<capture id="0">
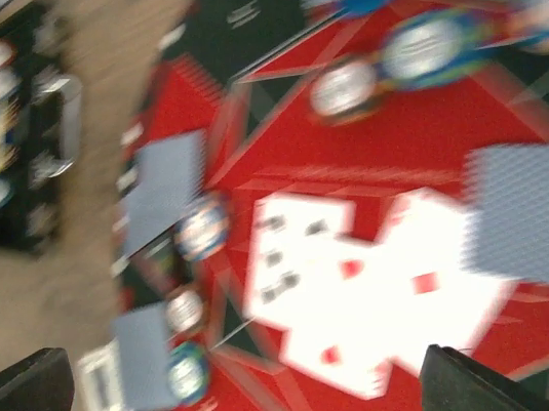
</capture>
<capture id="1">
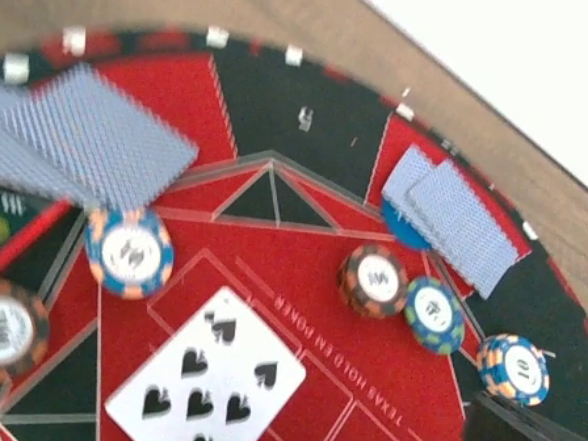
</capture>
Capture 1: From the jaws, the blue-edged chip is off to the left as seen in the photo.
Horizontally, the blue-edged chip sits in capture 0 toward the right.
